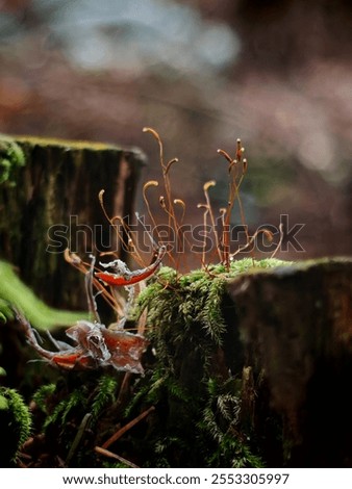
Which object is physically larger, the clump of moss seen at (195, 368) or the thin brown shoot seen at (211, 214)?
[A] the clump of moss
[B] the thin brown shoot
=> A
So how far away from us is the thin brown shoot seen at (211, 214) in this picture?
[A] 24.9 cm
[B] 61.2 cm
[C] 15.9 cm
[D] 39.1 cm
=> C
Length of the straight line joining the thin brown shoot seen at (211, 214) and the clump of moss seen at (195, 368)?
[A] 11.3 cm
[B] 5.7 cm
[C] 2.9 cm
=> C
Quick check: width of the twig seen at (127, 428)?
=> 0.1 cm.
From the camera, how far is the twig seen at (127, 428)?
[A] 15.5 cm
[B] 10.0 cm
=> A
